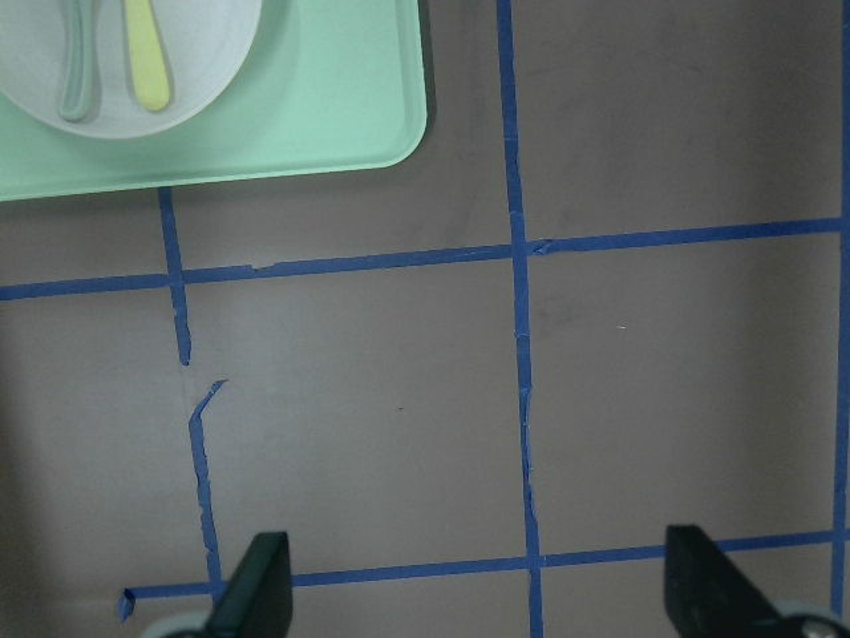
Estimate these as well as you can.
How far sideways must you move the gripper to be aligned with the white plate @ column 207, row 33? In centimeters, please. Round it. left 16cm
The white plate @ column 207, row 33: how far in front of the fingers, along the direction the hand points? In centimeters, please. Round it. 27cm
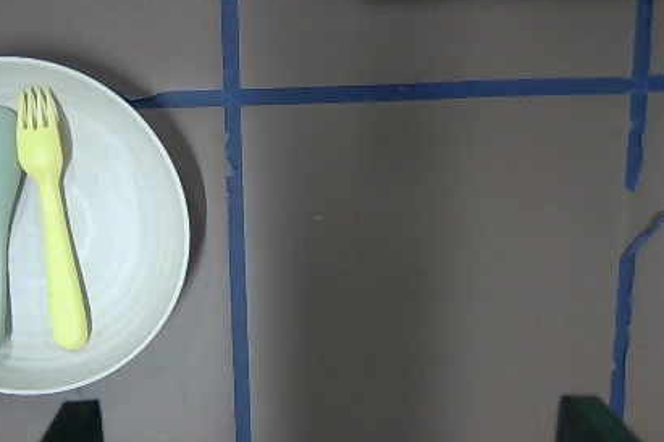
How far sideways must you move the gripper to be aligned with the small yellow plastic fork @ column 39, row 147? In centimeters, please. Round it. left 15cm
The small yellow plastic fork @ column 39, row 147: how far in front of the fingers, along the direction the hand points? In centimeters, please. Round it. 29cm
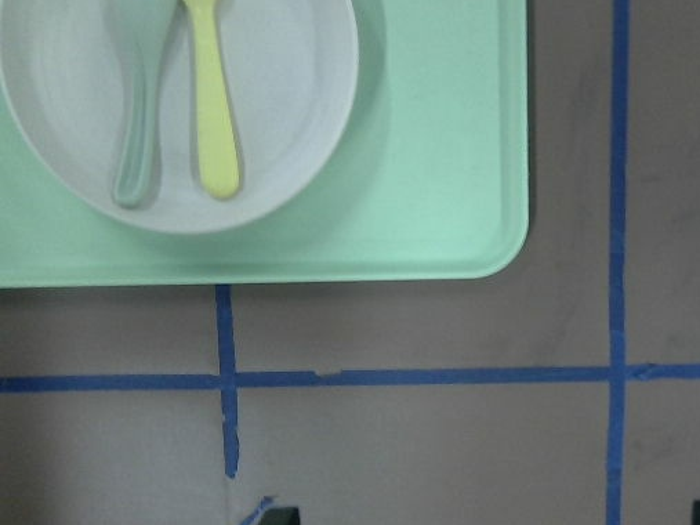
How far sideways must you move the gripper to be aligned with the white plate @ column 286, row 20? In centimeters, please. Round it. left 11cm
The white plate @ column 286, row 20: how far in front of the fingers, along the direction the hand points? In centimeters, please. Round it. 23cm
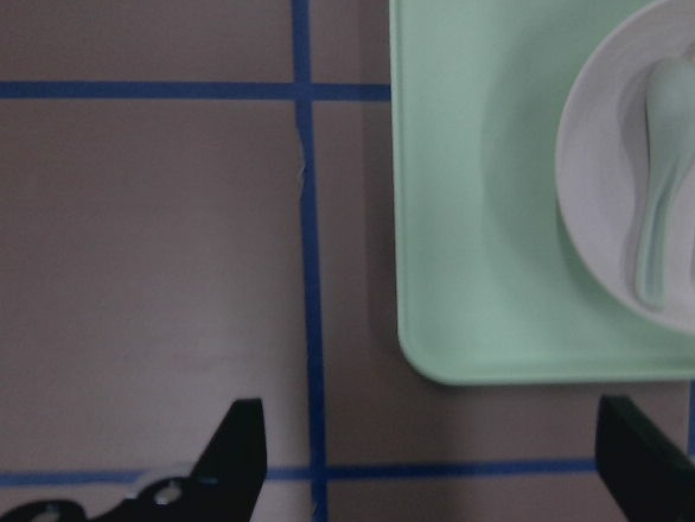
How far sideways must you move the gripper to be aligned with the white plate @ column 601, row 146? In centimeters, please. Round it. right 11cm
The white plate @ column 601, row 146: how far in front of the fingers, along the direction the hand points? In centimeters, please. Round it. 19cm
